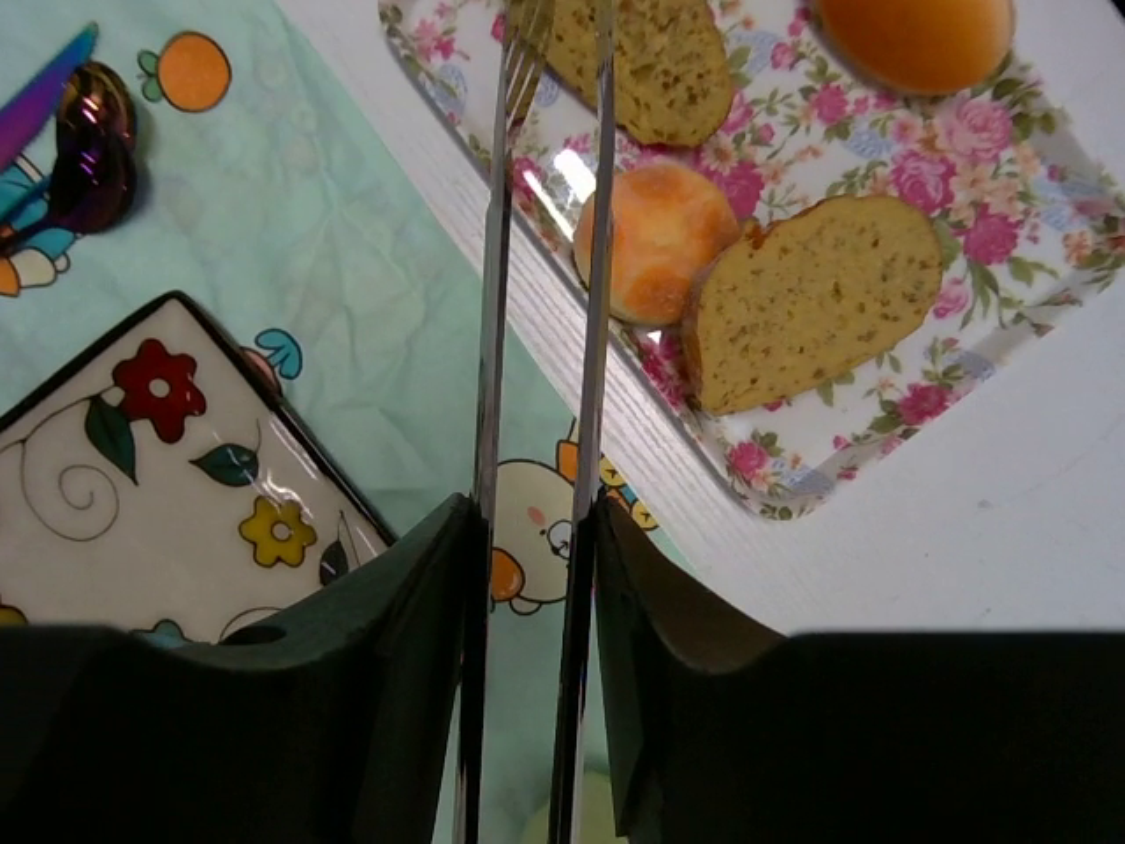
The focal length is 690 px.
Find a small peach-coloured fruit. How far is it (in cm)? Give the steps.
Position in the image: (654, 238)
Edges: (673, 324), (676, 164)
Size in the image = sqrt((676 - 673)**2 + (324 - 164)**2) = 160 px
Physical size ~ 6.4 cm
Depth = focal length * physical size / size in the image = 690 * 6.4 / 160 = 27.6 cm
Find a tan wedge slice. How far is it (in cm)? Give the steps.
Position in the image: (809, 299)
Edges: (682, 338), (943, 257)
Size in the image = sqrt((943 - 682)**2 + (338 - 257)**2) = 273 px
Physical size ~ 11.3 cm
Depth = focal length * physical size / size in the image = 690 * 11.3 / 273 = 28.6 cm
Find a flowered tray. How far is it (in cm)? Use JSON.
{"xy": [985, 247], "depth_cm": 30.9}
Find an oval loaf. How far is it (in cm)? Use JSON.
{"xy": [668, 72], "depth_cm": 27.6}
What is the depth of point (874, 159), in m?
0.306
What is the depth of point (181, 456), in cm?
30.3
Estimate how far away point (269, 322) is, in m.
0.310
